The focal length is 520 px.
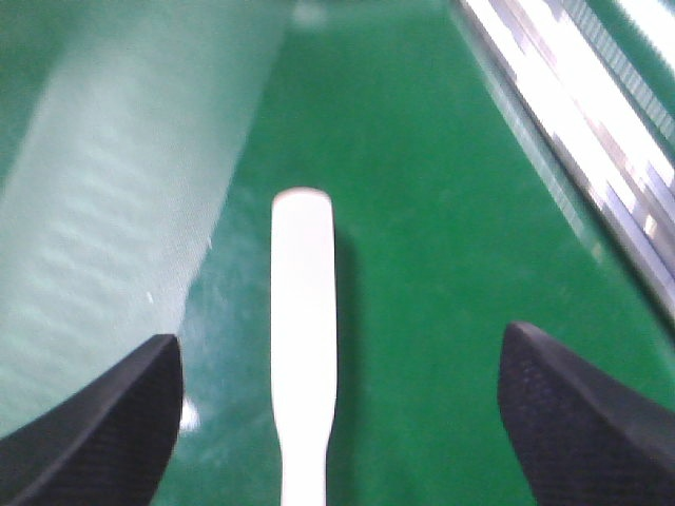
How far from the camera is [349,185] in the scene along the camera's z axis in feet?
1.312

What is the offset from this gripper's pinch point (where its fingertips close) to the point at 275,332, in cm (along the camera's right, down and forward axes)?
(-3.6, 2.6, 18.4)

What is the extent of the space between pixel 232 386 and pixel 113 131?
21.5 centimetres

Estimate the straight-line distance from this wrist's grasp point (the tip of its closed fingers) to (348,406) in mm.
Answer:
240

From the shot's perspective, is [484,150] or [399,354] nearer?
[399,354]

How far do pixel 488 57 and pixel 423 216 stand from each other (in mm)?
162

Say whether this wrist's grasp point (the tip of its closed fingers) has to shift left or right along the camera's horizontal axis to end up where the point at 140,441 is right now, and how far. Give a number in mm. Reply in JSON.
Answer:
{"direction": "left", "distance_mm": 33}

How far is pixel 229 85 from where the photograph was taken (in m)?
0.422

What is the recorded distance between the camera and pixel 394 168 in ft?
1.335

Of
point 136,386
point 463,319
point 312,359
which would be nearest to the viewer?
point 136,386

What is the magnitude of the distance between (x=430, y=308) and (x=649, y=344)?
0.155 m

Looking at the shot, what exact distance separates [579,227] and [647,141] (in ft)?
0.342

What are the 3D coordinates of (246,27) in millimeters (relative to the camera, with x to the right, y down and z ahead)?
(-77, -176, 440)

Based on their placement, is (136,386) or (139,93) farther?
(139,93)

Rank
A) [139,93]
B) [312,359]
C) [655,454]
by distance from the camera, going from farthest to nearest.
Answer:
[139,93] > [312,359] > [655,454]

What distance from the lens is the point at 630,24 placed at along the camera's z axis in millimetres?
471

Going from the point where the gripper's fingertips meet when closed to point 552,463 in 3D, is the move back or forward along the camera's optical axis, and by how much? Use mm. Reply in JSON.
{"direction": "back", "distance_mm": 32}

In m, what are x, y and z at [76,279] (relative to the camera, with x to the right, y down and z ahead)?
(-0.182, 0.030, 0.364)

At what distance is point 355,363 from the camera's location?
0.355 meters

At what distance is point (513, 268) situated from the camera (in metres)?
0.384

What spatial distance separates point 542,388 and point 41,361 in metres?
0.345

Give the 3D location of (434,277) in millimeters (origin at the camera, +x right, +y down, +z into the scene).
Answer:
(70, 30, 378)

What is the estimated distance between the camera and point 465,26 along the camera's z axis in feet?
1.501

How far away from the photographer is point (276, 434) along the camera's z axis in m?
0.337

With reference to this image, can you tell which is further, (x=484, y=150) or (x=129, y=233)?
(x=484, y=150)

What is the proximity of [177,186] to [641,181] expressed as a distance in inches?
14.23

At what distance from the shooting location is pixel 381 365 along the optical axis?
0.355 metres
